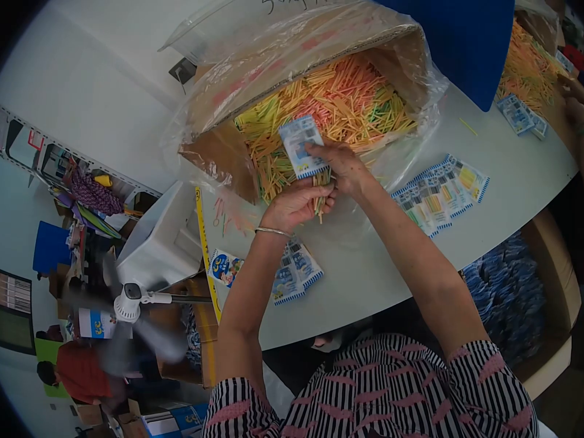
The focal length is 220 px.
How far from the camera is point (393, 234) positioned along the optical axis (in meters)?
0.280

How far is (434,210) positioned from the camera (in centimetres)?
33.2

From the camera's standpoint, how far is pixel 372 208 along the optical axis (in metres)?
0.305

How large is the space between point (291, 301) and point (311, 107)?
407mm

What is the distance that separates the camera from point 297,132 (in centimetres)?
37.1

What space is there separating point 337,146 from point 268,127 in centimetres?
23.1

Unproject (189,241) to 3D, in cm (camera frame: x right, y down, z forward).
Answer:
(-39.0, 8.2, 78.9)

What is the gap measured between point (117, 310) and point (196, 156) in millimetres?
498

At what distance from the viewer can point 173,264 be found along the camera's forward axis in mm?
708

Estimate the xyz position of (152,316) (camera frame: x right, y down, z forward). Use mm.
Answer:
(-761, 506, 947)

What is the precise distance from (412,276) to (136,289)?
62.7 cm

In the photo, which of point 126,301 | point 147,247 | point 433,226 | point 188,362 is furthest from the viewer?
point 188,362

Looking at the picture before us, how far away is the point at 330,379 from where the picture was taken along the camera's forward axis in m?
0.287

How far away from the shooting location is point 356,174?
0.312m

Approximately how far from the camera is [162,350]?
0.498 m

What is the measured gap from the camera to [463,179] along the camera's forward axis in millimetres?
325

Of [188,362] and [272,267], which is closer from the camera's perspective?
[272,267]

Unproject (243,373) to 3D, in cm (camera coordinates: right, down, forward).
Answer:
(-6.5, 19.4, 23.0)

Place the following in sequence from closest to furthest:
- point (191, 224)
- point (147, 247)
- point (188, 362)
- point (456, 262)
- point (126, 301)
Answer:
point (126, 301)
point (456, 262)
point (147, 247)
point (191, 224)
point (188, 362)

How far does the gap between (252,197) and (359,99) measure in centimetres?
32.1

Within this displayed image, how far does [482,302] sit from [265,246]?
1.816 ft

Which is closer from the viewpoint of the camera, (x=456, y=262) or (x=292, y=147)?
(x=292, y=147)

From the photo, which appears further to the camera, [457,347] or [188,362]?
[188,362]
